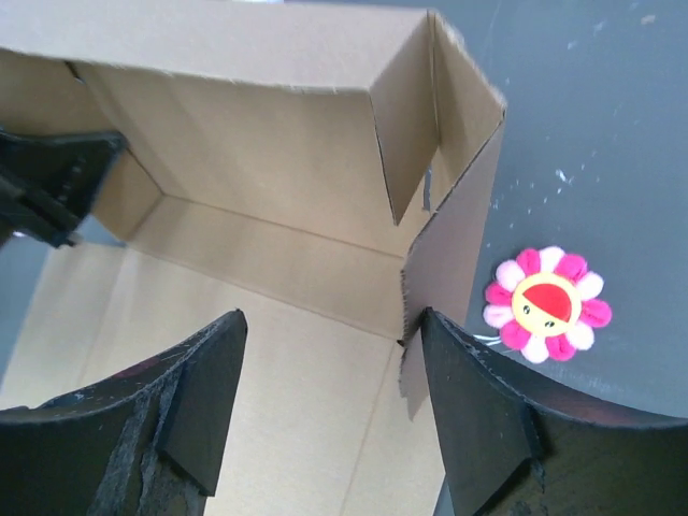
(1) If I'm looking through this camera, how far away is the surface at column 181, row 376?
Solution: About 9 centimetres.
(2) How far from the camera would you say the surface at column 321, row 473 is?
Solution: Close to 29 centimetres.
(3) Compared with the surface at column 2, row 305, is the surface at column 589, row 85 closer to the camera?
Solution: yes
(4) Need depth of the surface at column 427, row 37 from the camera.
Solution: Roughly 16 centimetres.
